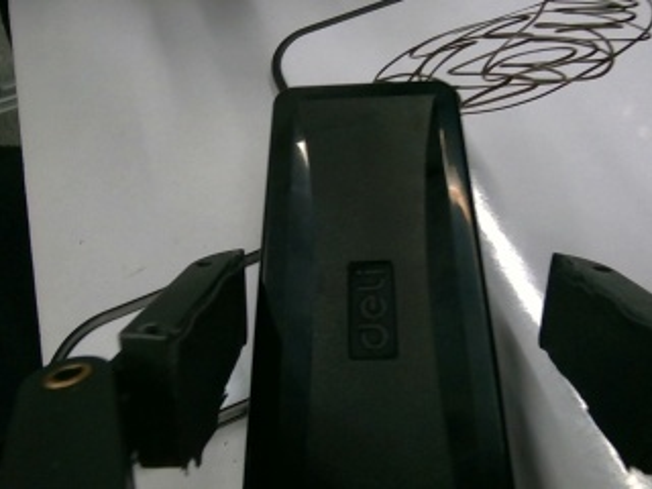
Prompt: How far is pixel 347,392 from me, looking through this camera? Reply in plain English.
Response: The camera is 8.6 centimetres from pixel 347,392.

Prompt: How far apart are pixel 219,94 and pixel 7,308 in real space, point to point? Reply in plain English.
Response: That's roughly 10.2 centimetres.

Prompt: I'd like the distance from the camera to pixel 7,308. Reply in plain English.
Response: Roughly 15.0 centimetres from the viewpoint.

